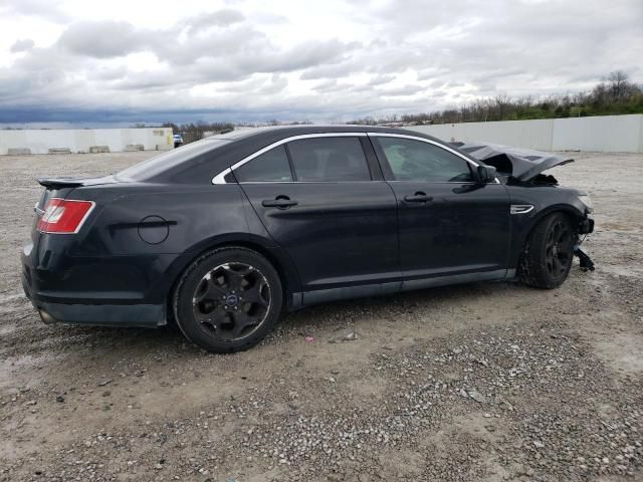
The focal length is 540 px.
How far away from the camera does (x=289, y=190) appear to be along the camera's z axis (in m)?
3.93

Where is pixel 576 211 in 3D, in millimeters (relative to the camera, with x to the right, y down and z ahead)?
(2445, -285, 5137)

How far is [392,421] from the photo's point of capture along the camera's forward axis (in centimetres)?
295

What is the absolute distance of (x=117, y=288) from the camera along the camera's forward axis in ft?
11.4

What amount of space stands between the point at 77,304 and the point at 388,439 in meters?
2.12

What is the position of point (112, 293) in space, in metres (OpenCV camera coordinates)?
(-1.36, 0.34, 3.46)

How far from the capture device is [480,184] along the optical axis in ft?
15.4

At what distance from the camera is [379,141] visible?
4414 millimetres

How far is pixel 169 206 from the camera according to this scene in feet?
11.6

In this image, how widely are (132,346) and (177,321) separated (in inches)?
23.3

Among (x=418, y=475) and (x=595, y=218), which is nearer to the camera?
(x=418, y=475)

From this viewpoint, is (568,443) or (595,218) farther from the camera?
(595,218)

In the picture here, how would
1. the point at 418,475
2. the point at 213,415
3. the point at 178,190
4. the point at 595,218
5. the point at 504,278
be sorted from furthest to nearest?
the point at 595,218 > the point at 504,278 > the point at 178,190 > the point at 213,415 > the point at 418,475

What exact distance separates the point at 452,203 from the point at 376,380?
179 centimetres

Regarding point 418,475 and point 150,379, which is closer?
point 418,475

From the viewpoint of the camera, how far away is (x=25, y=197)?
13.6m

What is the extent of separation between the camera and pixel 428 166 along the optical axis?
4.58 meters

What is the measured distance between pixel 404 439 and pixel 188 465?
1098 mm

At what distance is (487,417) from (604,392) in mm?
816

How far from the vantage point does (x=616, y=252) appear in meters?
6.54

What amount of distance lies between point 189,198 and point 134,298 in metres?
0.75

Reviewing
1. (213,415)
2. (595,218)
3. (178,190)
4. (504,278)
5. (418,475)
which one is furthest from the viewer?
(595,218)

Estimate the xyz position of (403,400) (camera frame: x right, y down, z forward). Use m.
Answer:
(0.48, 0.94, 3.17)
